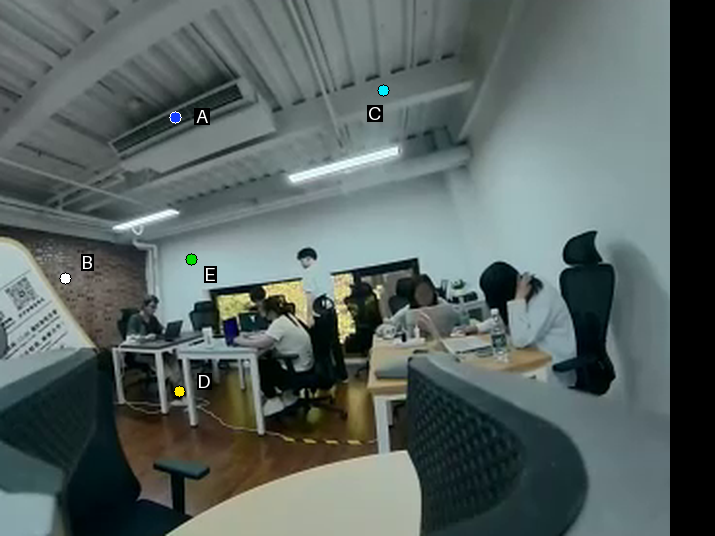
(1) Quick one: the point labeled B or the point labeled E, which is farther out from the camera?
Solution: The point labeled E is the farther one.
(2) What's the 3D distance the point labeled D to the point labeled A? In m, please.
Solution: Just about 3.05 meters.
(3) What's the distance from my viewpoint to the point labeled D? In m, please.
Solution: Depth: 3.12 meters.
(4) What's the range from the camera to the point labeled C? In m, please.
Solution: The point labeled C sits about 2.39 meters away.
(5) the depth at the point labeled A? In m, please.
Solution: It's 1.83 meters away.
